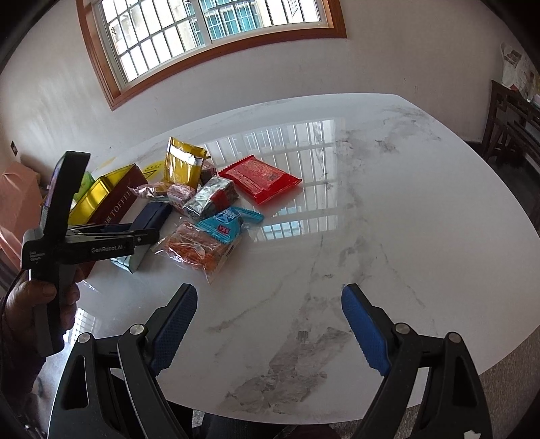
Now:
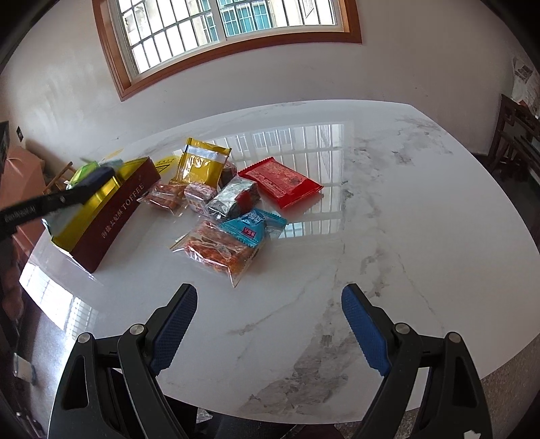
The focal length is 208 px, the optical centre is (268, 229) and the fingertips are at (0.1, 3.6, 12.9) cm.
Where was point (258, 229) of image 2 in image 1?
[232, 226]
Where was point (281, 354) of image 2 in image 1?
[256, 351]
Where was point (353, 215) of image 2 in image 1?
[333, 207]
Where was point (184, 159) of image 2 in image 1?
[169, 160]
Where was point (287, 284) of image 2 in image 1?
[262, 279]
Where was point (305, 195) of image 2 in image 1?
[283, 190]
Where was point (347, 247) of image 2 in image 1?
[326, 239]
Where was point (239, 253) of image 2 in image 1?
[213, 250]
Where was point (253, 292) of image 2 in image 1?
[229, 289]
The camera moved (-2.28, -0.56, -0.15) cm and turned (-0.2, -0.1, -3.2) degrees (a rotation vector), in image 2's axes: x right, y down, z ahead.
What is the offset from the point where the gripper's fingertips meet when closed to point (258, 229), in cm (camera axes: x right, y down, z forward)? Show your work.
In image 1: (232, 226)
Lens distortion: small
Corrected for the turn = (232, 226) rotated by (0.2, 0.1, 3.2) degrees = (233, 223)
Disparity in x = 233 − 258 = -25 px
Pixels from centre = 233 − 268 = -35 px
Depth = (focal length × move right − pixels from centre × move ahead) ÷ disparity = (208 × (-2.28) − (-35) × (-0.15)) ÷ (-25) = (-474.24 − 5.25) ÷ (-25) = -479.49 ÷ (-25) = 19.2 cm
Right of the camera = (x − centre x) × depth ÷ focal length = (258 − 268) × 19.2 ÷ 208 = -0.9 cm
Down from the camera = (y − centre y) × depth ÷ focal length = (229 − 229) × 19.2 ÷ 208 = 0.0 cm
Offset = (right, down, depth) − fingertips = (-0.9, 0.0, 19.2) − (0.1, 3.6, 12.9) = (-1.0, -3.6, 6.3) cm
Is that point where the fingertips would close? no
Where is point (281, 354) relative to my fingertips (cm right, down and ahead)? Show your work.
In image 1: (256, 351)
Lens distortion: too large to triangulate
Estimated depth ≈ 13.7 cm
Right of the camera ≈ 1.0 cm
Down from the camera ≈ 9.5 cm
Offset = (right, down, depth) − fingertips = (1.0, 9.5, 13.7) − (0.1, 3.6, 12.9) = (0.9, 5.9, 0.8) cm
Is that point where the fingertips would close? no
